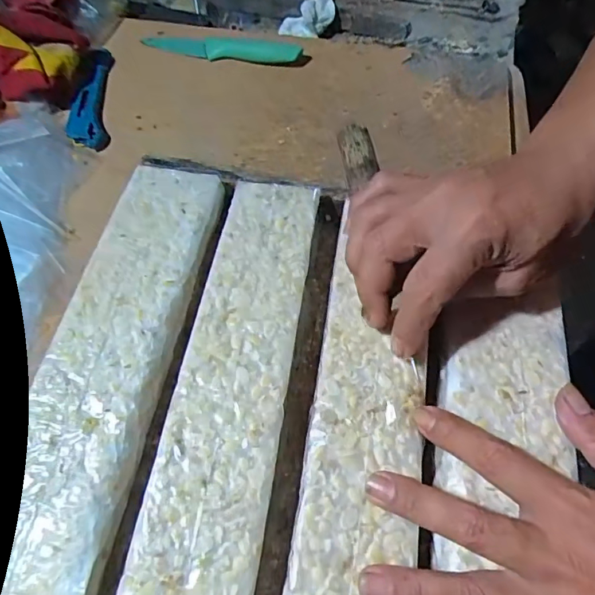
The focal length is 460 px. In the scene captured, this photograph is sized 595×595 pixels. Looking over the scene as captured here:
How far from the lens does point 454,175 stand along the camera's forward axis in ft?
0.80

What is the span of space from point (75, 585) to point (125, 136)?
14.51 inches

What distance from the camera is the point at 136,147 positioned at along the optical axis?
1.430 feet

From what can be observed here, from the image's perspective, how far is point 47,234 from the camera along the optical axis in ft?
1.21

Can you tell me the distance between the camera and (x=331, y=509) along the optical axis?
23.3 cm

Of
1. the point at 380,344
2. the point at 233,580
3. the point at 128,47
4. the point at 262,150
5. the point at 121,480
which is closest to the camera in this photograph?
the point at 233,580

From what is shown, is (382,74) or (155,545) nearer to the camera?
(155,545)

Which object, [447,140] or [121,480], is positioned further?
[447,140]

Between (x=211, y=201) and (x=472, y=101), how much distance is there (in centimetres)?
29.3

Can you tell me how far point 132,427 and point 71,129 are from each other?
1.031ft

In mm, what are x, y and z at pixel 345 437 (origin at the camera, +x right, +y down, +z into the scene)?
(26, 76, 250)

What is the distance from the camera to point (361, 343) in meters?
0.28

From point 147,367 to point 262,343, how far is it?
0.225ft

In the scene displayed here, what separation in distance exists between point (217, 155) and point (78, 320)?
0.715ft

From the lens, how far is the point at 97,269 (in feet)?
0.97

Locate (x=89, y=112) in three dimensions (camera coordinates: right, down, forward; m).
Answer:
(-0.201, -0.178, 0.440)

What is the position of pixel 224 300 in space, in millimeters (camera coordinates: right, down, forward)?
(-46, 2, 288)

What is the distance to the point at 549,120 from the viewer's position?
27.0 cm

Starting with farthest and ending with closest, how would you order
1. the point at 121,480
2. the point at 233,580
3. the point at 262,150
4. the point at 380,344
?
the point at 262,150, the point at 380,344, the point at 121,480, the point at 233,580

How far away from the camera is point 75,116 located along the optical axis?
1.434ft

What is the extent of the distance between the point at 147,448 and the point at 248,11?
1.700 feet

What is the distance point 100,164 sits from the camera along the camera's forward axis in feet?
1.38

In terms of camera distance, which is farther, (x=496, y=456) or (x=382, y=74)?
(x=382, y=74)
